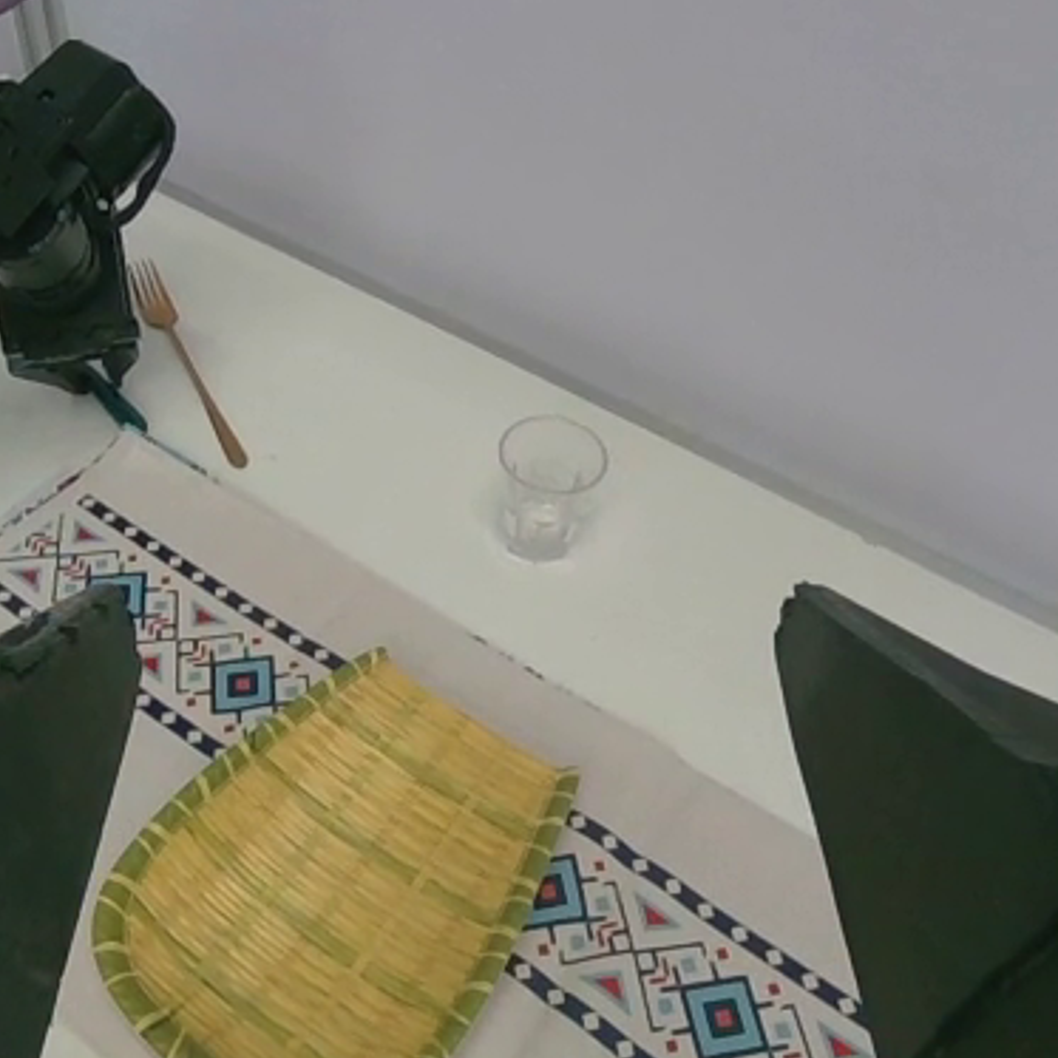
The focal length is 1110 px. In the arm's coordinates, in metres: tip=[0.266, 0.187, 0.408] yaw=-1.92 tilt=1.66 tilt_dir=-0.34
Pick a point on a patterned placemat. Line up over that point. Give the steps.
Patterned placemat: pixel (676, 1002)
Where the gripper would land: below the image
Gap right in the image ~ 0.127 m
Gap up in the image ~ 0.089 m
Image right, in the arm's axes = (cos(yaw), sin(yaw)) = (cos(-1.92), sin(-1.92)) = (-0.342, -0.940)
Image up, in the arm's axes = (-sin(yaw), cos(yaw)) = (0.940, -0.342)
Move = gap right * image right + gap up * image up = 0.127 * (-0.342, -0.940) + 0.089 * (0.940, -0.342) = (0.040, -0.150) m
New position = tip + move = (0.266, 0.187) + (0.040, -0.150) = (0.306, 0.037) m
Length of the move = sqrt(0.040**2 + (-0.150)**2) = 0.155 m
Lined up to begin with (within 0.02 m)? 0.155 >= 0.02, so no
